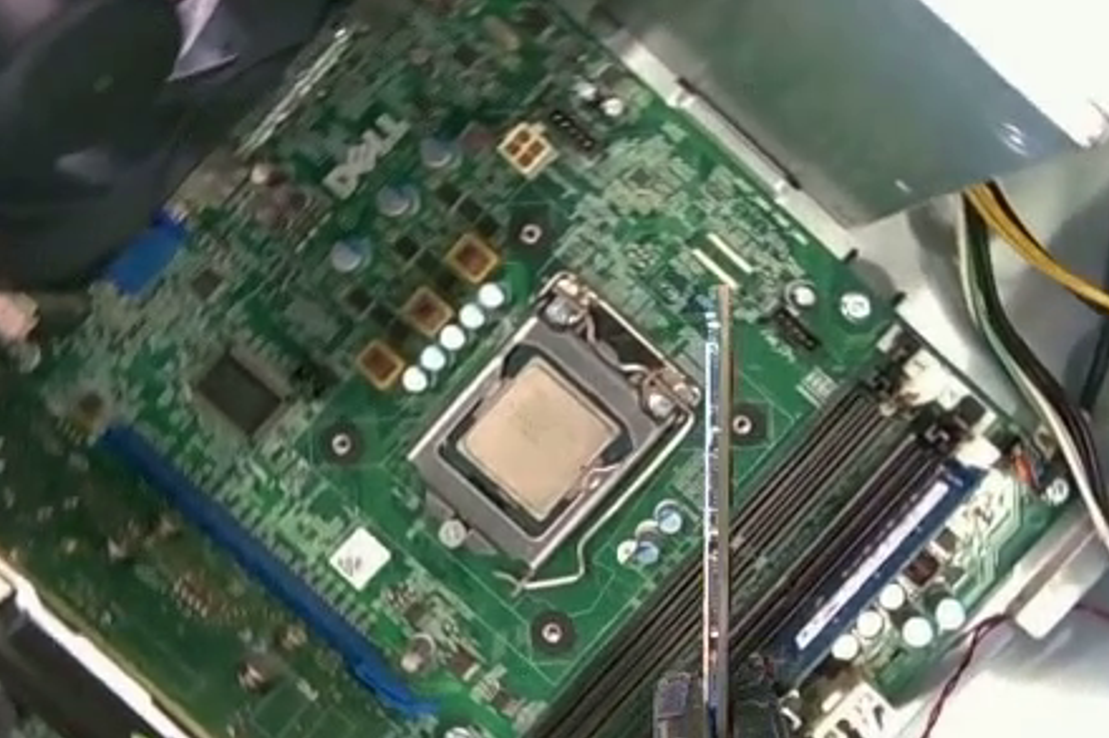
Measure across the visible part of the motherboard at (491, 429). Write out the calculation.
True size ≈ 24.7 cm
Endpoints: (31, 736), (799, 225)
Size in pixels = √((799 − 31)² + (736 − 225)²) = 922 px
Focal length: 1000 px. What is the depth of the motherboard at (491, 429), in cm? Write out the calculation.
Distance from the camera = focal length × true size ÷ size in pixels = 1000 × 24.7 ÷ 922 = 26.8 cm
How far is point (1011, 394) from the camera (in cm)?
27.0
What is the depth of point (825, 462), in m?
0.260
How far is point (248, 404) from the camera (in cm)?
26.3
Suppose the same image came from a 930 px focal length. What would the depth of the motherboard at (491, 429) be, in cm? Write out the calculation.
Distance from the camera = focal length × true size ÷ size in pixels = 930 × 24.7 ÷ 922 = 24.9 cm
